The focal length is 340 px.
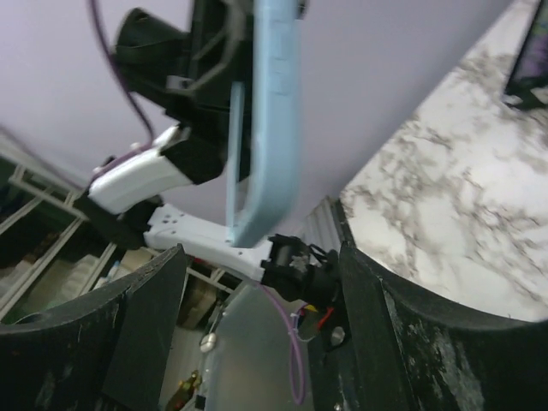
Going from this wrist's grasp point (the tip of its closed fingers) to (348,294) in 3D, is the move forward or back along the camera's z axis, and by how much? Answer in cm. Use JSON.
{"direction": "back", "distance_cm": 2.2}

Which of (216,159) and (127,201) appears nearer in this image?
(216,159)

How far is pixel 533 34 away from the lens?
0.44 meters

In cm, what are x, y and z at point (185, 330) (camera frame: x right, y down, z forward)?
(-75.9, 103.2, 279.5)

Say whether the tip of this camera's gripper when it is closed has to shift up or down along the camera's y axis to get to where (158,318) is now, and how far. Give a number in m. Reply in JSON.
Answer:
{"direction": "down", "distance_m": 0.018}

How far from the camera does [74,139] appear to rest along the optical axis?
72.4cm

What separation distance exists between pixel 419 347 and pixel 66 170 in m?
0.87

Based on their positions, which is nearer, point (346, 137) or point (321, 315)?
point (321, 315)

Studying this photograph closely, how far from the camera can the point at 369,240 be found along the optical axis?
1.933 ft

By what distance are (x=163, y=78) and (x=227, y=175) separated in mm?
501

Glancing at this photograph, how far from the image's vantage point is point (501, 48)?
0.55 m

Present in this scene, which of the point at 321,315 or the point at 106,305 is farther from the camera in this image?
the point at 321,315

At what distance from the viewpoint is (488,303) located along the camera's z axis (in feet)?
1.16

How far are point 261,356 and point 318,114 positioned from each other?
52.1 cm

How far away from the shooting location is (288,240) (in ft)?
1.79

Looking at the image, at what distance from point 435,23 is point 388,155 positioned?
0.26 meters

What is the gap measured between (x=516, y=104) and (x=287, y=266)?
0.38 m

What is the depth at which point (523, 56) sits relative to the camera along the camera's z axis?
430 mm

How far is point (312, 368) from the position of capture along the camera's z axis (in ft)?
1.76

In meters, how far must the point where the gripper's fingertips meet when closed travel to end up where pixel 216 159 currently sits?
0.21

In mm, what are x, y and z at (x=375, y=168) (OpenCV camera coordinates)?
(206, -81, 698)

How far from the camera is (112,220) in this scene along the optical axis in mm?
487

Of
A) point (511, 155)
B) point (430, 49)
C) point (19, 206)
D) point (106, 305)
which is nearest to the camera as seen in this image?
point (106, 305)

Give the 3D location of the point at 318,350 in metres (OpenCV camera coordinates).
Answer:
(0.068, 0.234, 0.547)

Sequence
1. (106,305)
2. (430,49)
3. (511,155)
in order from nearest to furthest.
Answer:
(106,305)
(511,155)
(430,49)

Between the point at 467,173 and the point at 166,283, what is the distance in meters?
0.47

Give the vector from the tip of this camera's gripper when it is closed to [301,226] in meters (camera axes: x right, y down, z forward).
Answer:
(0.071, 0.029, 0.711)
